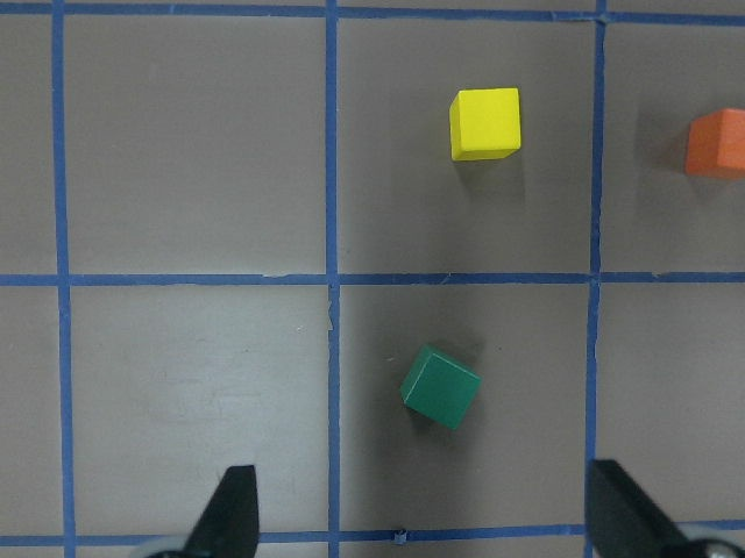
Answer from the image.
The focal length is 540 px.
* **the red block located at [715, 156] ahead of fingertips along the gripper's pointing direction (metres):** 0.314
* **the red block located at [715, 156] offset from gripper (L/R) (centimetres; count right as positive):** 27.3
